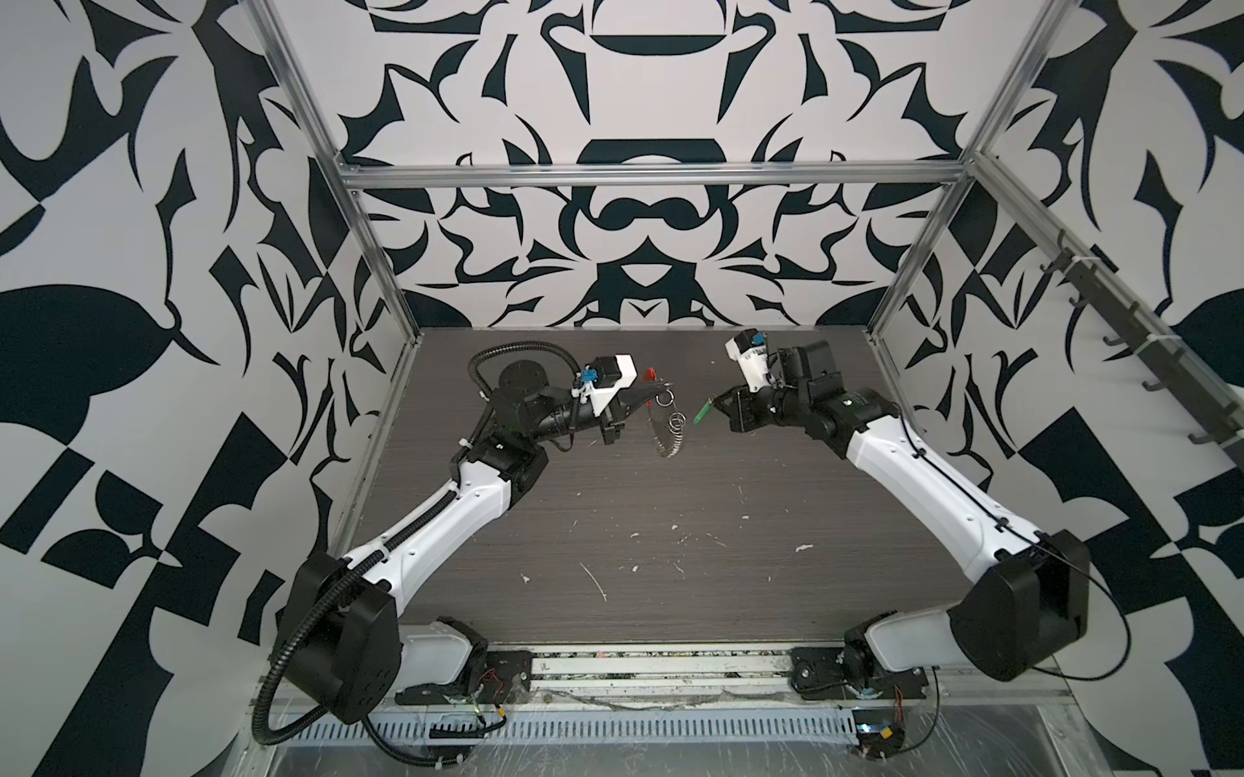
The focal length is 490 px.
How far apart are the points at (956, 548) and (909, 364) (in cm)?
81.3
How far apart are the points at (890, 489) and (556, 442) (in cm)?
42.0
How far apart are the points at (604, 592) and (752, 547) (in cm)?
27.9
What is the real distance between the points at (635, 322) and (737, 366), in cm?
55.8
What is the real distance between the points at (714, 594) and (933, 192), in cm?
90.7
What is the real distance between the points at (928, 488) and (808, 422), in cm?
15.2
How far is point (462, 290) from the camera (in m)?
1.192
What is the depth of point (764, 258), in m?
1.141
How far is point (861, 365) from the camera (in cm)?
121.2
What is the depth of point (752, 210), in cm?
104.3
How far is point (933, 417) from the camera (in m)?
1.071
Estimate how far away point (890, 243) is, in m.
1.113
